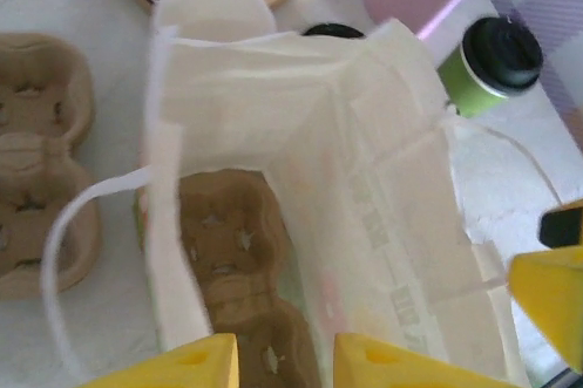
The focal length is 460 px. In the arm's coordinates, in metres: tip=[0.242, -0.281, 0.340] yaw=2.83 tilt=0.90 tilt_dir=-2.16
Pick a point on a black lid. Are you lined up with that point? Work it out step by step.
Black lid: at (503, 54)
Spot straight below the gripper: (154, 373)
Gap right in the image ≈ 0.292 m
Gap up in the image ≈ 0.287 m
Image right, in the arm's axes = (cos(yaw), sin(yaw)) = (cos(2.83), sin(2.83)) = (-0.952, 0.307)
Image up, in the arm's axes = (-sin(yaw), cos(yaw)) = (-0.307, -0.952)
Move = gap right × image right + gap up × image up = 0.292 × (-0.952, 0.307) + 0.287 × (-0.307, -0.952) = (-0.366, -0.184) m
Goal = tip + move = (0.242, -0.281) + (-0.366, -0.184) = (-0.124, -0.465) m
Distance to move = √((-0.366)² + (-0.184)²) = 0.410 m
Lined up (within 0.02 m)? 0.410 ≥ 0.02, so no
